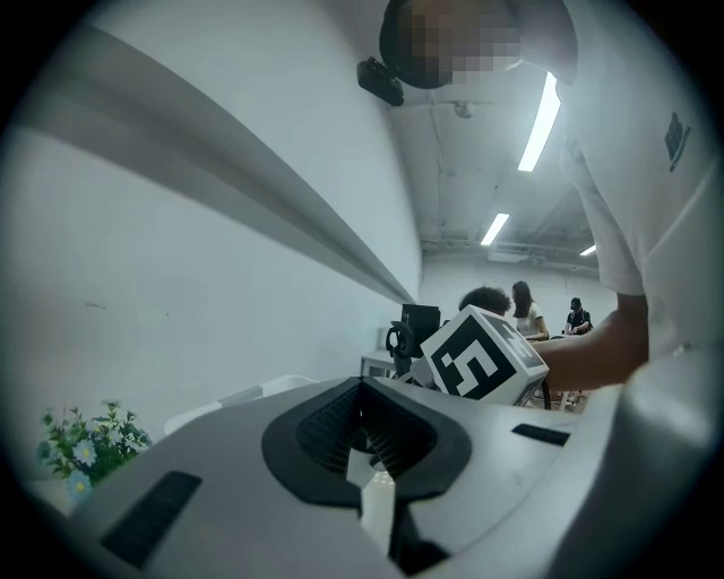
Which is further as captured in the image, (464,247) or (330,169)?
(464,247)

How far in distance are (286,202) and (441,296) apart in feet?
15.73

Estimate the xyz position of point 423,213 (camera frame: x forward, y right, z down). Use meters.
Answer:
(3.383, 1.306, -1.680)

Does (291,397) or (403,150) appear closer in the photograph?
(291,397)

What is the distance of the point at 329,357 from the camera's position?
937 millimetres

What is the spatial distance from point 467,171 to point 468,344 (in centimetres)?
330.1

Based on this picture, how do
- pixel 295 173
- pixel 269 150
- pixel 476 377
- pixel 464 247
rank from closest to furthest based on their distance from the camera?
pixel 476 377 → pixel 269 150 → pixel 295 173 → pixel 464 247

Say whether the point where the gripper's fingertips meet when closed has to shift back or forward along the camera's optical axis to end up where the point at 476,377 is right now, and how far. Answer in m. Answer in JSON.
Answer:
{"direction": "back", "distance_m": 0.020}

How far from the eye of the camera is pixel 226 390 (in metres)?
0.39

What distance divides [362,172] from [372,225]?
32.2cm

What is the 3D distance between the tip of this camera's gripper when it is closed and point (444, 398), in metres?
0.05

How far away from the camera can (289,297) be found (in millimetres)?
647

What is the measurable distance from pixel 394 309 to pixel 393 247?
1165mm

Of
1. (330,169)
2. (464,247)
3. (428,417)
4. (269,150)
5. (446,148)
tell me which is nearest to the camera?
(428,417)

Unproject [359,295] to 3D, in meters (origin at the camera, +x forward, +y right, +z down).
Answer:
(1.287, -0.028, 0.035)

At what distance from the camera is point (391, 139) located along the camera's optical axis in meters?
1.51

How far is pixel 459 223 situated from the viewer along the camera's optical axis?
3.57m

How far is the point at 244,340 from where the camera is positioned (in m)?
0.47

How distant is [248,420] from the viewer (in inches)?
1.97

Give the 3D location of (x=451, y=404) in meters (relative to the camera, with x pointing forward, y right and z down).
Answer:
(0.067, 0.042, 0.054)

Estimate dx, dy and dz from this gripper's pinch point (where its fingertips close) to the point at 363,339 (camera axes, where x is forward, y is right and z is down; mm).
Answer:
(1305, -1, 360)

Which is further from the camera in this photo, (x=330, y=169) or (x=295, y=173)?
(x=330, y=169)

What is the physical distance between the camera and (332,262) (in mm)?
926

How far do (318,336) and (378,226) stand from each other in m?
0.81

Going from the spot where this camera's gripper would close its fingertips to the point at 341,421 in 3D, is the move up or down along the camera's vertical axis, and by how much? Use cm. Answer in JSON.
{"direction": "down", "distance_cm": 1.8}

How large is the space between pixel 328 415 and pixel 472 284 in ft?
17.59

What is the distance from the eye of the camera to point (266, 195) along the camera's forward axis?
503mm
